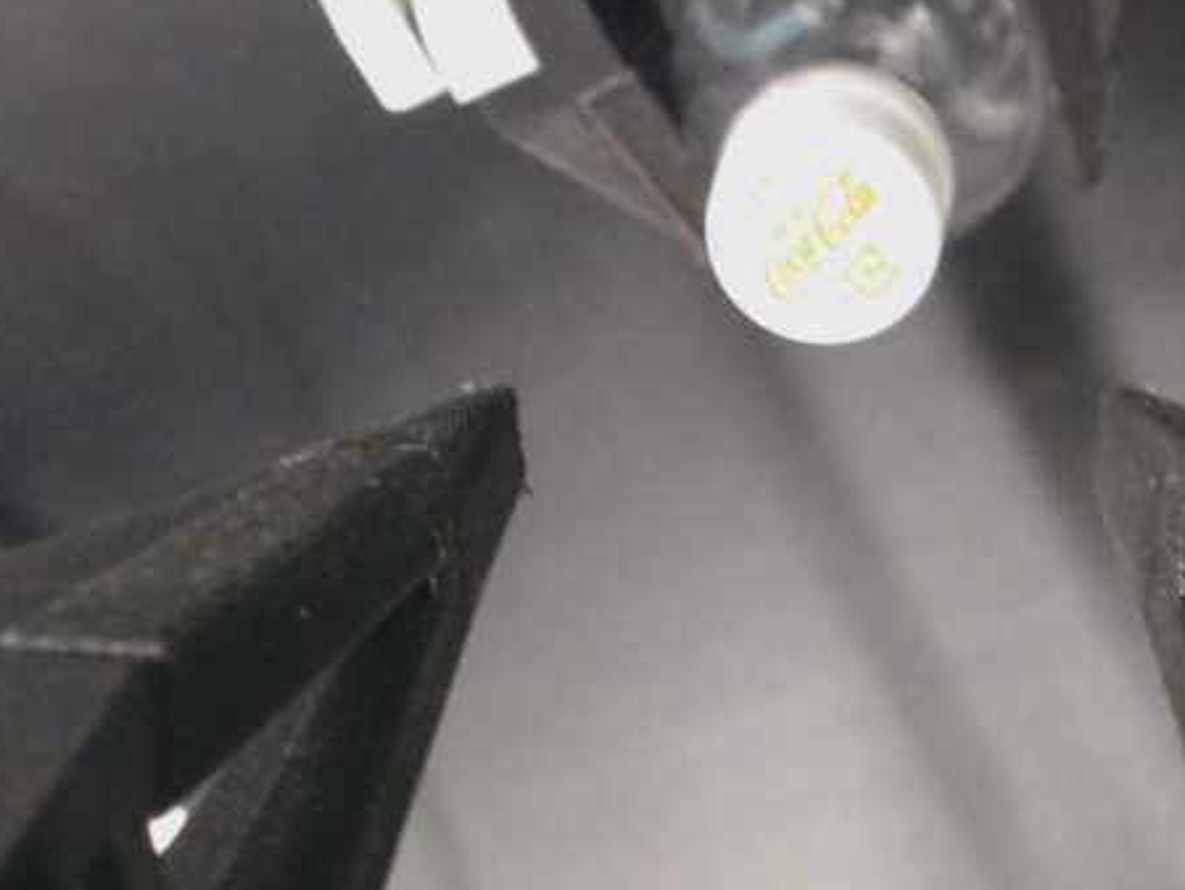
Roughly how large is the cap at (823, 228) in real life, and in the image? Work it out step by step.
Real span: about 3.8 cm
Edge pixels: (795, 342), (863, 70)
Span in pixels = sqrt((863 - 795)^2 + (342 - 70)^2) = 280 px
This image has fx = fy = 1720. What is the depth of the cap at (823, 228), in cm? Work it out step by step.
Depth = focal length * real span / span in pixels = 1720 * 3.8 / 280 = 23.3 cm
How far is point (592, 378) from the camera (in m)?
0.44
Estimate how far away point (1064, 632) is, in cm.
45.4
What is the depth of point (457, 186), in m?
0.43
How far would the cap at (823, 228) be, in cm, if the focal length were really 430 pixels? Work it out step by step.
Depth = focal length * real span / span in pixels = 430 * 3.8 / 280 = 5.8 cm
